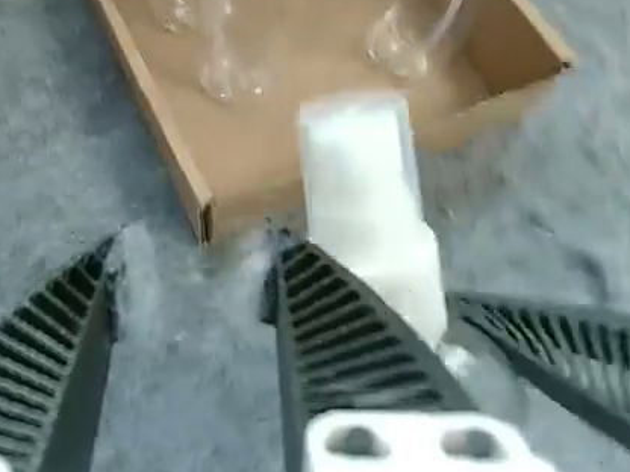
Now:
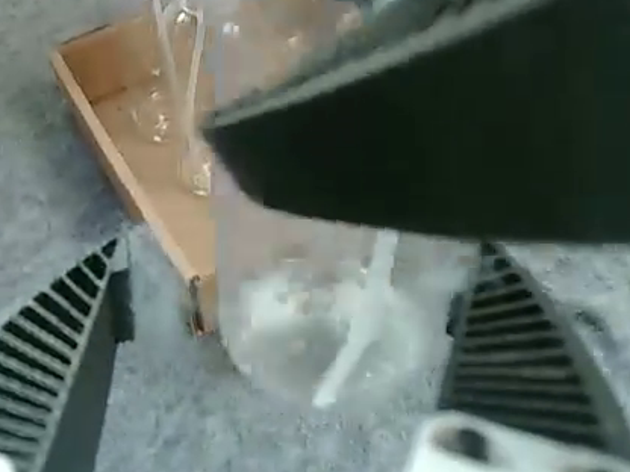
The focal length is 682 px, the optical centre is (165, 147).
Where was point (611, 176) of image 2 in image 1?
on the gripper
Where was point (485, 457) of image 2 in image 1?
on the gripper
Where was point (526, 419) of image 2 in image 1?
on the gripper
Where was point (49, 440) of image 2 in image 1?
on the gripper
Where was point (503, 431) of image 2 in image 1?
on the gripper
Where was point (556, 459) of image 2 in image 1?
on the gripper
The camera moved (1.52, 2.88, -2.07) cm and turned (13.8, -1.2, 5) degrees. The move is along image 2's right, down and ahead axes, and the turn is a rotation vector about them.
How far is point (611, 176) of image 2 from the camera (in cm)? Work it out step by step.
Match in image 1: it moves with the camera, so can't triangulate
Depth ≈ 5.8 cm
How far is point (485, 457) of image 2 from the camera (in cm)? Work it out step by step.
Match in image 1: it moves with the camera, so can't triangulate
Depth ≈ 7.4 cm
